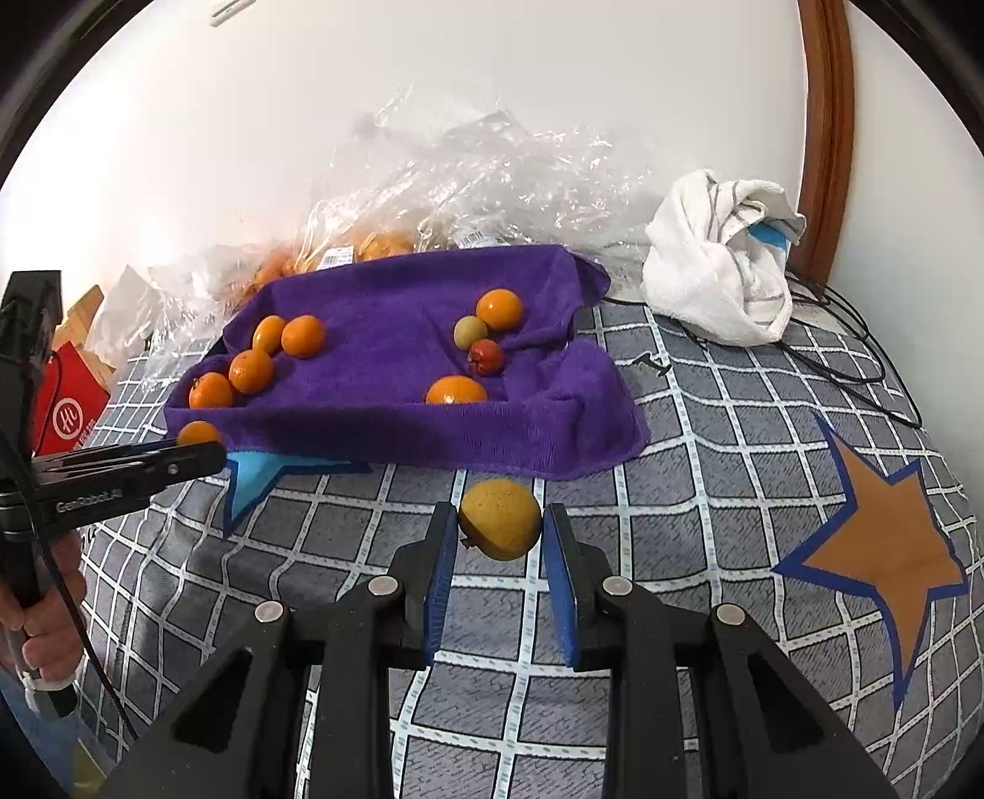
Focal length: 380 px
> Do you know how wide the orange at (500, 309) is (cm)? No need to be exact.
About 3 centimeters across.
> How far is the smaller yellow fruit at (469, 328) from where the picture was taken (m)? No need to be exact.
I'd say 0.26 meters.
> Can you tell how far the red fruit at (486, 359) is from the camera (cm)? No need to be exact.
24 centimeters.
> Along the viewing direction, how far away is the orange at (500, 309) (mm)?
Roughly 268 millimeters.
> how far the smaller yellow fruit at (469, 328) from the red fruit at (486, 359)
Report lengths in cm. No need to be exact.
Around 4 centimeters.
